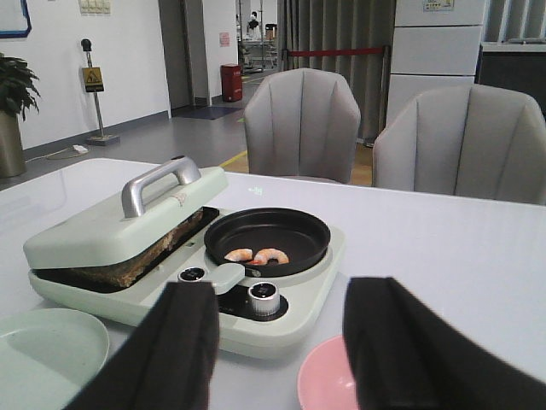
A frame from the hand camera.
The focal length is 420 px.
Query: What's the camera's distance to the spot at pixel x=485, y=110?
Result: 1219 mm
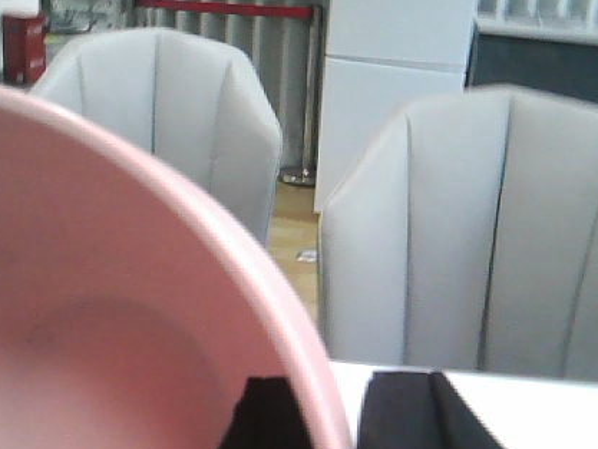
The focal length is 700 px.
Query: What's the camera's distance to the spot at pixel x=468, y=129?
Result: 993 mm
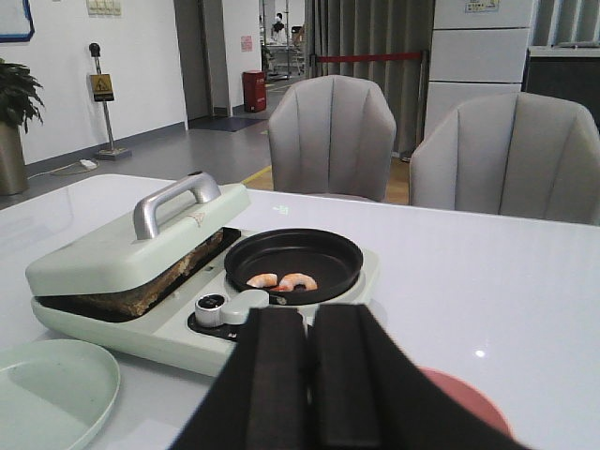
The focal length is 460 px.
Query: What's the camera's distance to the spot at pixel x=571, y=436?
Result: 394 mm
